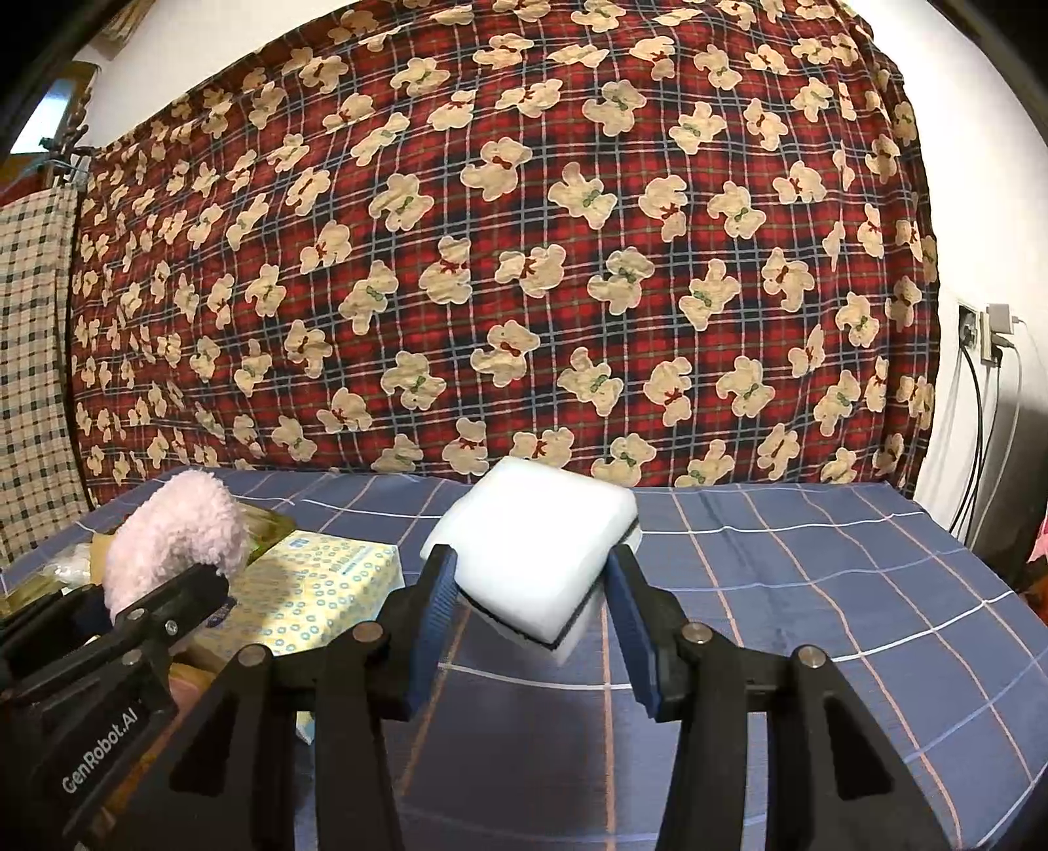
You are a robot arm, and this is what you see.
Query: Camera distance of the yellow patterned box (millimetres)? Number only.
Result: 188
